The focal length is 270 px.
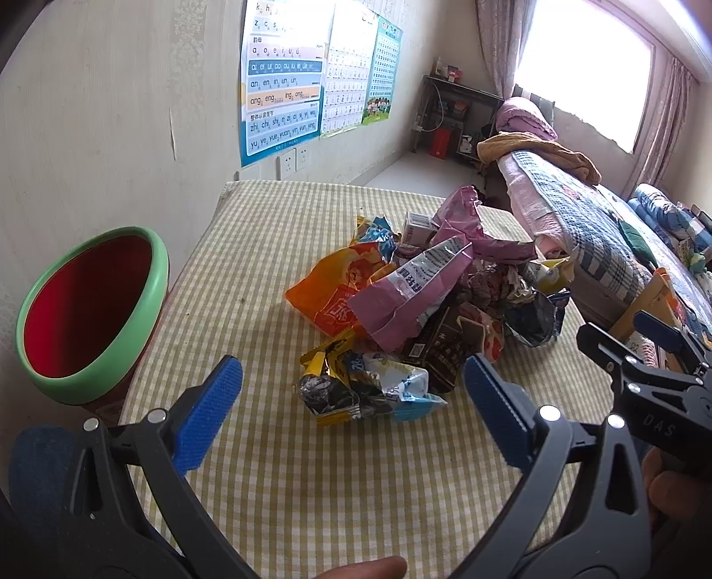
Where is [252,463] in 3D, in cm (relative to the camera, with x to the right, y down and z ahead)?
(-7.2, 13.0, 15.2)

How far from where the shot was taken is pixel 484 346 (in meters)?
0.214

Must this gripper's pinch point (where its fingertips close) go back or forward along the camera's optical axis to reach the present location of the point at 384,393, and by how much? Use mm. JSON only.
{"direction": "forward", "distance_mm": 20}

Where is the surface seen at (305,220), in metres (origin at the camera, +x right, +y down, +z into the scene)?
(-0.068, -0.082, 0.374)

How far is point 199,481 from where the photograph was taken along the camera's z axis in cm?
13.1

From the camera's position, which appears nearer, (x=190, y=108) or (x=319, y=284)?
(x=319, y=284)

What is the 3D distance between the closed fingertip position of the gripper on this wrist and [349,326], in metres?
0.099

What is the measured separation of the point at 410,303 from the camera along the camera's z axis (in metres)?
0.199

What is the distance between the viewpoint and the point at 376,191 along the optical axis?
468 mm

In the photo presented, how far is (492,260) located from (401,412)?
0.176 m

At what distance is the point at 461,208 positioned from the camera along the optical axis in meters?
0.278

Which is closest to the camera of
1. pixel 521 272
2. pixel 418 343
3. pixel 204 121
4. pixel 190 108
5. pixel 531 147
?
pixel 418 343

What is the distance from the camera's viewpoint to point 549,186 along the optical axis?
0.627 meters

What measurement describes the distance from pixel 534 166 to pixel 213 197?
111.0 centimetres

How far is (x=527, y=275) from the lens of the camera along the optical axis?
26.6cm

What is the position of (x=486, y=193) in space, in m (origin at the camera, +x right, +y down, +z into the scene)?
(0.905, -0.591, 1.666)

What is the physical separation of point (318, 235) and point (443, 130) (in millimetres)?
2280

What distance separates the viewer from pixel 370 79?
3.424 feet

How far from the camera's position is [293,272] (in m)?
0.297

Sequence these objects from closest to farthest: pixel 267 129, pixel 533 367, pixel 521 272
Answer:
pixel 533 367 < pixel 521 272 < pixel 267 129

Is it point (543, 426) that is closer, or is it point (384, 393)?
point (543, 426)

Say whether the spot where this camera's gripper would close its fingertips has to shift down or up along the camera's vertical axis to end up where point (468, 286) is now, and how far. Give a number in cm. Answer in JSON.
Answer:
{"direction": "up", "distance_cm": 2.8}

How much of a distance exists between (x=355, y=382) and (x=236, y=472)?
0.112 m

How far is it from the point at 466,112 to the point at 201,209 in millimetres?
2465

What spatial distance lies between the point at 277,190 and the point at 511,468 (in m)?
0.488

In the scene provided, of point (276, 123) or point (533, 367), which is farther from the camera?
point (276, 123)

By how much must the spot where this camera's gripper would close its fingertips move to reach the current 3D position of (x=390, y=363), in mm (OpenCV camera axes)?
(26, 26, 59)
